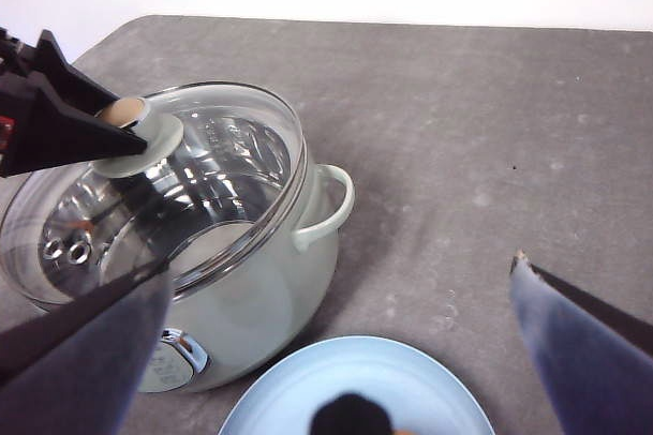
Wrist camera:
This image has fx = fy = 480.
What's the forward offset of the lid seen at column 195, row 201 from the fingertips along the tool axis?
32.6 centimeters
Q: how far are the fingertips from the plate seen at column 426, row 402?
26.4 centimeters
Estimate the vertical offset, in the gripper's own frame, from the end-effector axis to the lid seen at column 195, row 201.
down 12.6 centimeters
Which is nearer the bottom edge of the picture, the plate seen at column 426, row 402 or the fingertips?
the plate seen at column 426, row 402
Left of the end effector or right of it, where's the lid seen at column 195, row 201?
left
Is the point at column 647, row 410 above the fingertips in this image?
no
